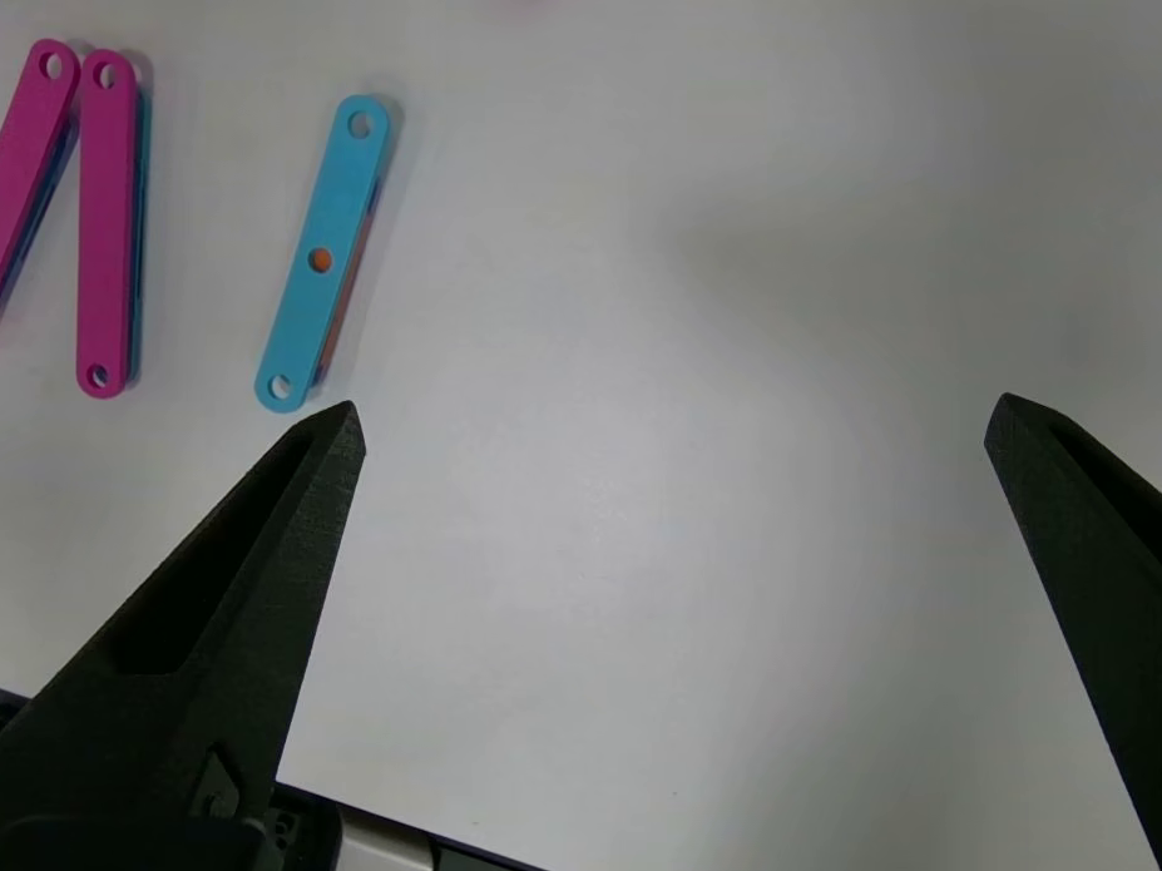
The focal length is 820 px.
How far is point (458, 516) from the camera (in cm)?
32.1
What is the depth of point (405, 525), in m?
0.325
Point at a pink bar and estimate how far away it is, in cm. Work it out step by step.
Position in the image: (108, 139)
Endpoints: (104, 396), (110, 52)
Span in the image = sqrt((110 - 104)^2 + (396 - 52)^2) = 344 px
Actual span ≈ 12.8 cm
Distance = focal length * actual span / span in the image = 820 * 12.8 / 344 = 30.5 cm
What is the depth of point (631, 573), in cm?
31.5
